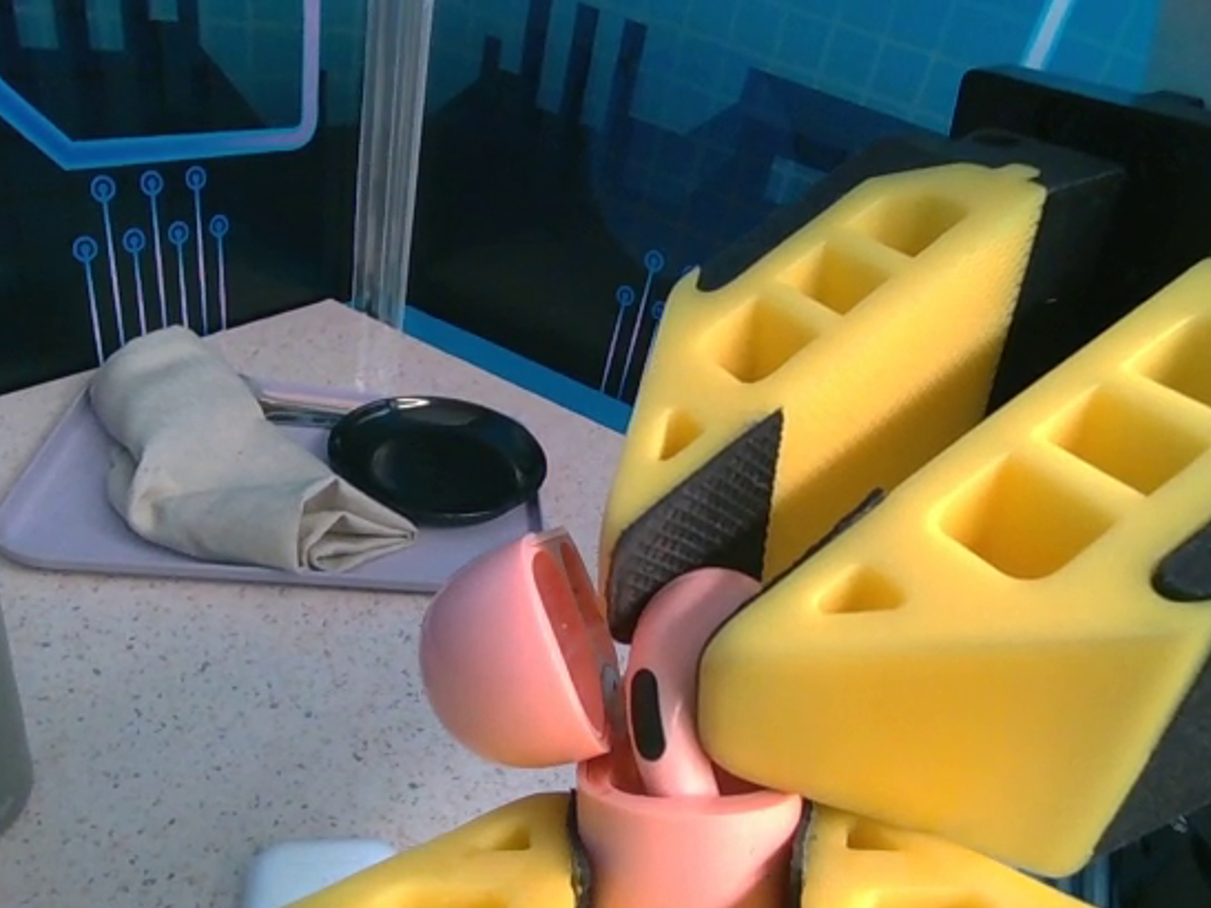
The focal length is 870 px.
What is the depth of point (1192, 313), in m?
0.075
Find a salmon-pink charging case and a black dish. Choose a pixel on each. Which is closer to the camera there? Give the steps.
Salmon-pink charging case: at (521, 669), depth: about 7.1 cm
Black dish: at (450, 463), depth: about 61.4 cm
Comparison: 7.1 < 61.4
Closer: salmon-pink charging case
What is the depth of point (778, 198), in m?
0.675
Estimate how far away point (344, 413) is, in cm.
64.4
